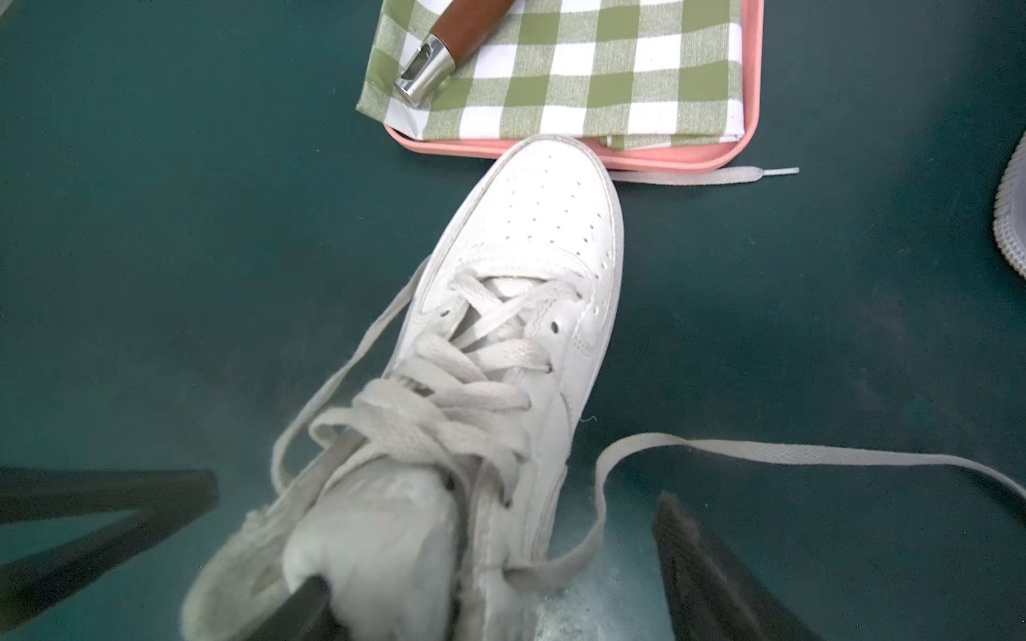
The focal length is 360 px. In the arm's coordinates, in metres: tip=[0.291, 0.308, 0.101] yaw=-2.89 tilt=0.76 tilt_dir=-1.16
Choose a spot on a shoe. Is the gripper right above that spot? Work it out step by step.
Shoe: at (461, 410)
Spot straight below the gripper: (521, 517)
Offset right in the picture ≈ -0.018 m
Offset up in the picture ≈ 0.027 m
Picture right, in the arm's axes = (cos(yaw), sin(yaw)) = (cos(-2.89), sin(-2.89)) = (-0.969, -0.249)
Picture up, in the arm's axes = (-sin(yaw), cos(yaw)) = (0.249, -0.969)
Move = offset right · picture right + offset up · picture up = -0.018 · (-0.969, -0.249) + 0.027 · (0.249, -0.969) = (0.024, -0.022) m
Target = tip + move = (0.291, 0.308) + (0.024, -0.022) = (0.315, 0.286) m
Length of the move = √(0.024² + (-0.022)²) = 0.033 m
Lined up (within 0.02 m)? 0.033 ≥ 0.02, so no
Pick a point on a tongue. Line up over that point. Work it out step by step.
Tongue: at (375, 537)
Spot straight below the gripper: (521, 517)
Offset right in the picture ≈ -0.024 m
Offset up in the picture ≈ 0.003 m
Picture right, in the arm's axes = (cos(yaw), sin(yaw)) = (cos(-2.89), sin(-2.89)) = (-0.969, -0.249)
Picture up, in the arm's axes = (-sin(yaw), cos(yaw)) = (0.249, -0.969)
Move = offset right · picture right + offset up · picture up = -0.024 · (-0.969, -0.249) + 0.003 · (0.249, -0.969) = (0.024, 0.003) m
Target = tip + move = (0.291, 0.308) + (0.024, 0.003) = (0.315, 0.311) m
Length of the move = √(0.024² + 0.003²) = 0.024 m
Lined up before the move (within 0.02 m)? 0.024 ≥ 0.02, so no
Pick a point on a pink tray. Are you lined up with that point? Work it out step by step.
Pink tray: at (700, 158)
Spot straight below the gripper: (521, 517)
Offset right in the picture ≈ 0.086 m
Offset up in the picture ≈ 0.151 m
Picture right, in the arm's axes = (cos(yaw), sin(yaw)) = (cos(-2.89), sin(-2.89)) = (-0.969, -0.249)
Picture up, in the arm's axes = (-sin(yaw), cos(yaw)) = (0.249, -0.969)
Move = offset right · picture right + offset up · picture up = 0.086 · (-0.969, -0.249) + 0.151 · (0.249, -0.969) = (-0.046, -0.168) m
Target = tip + move = (0.291, 0.308) + (-0.046, -0.168) = (0.245, 0.140) m
Length of the move = √((-0.046)² + (-0.168)²) = 0.174 m
Lined up (within 0.02 m)? 0.174 ≥ 0.02, so no
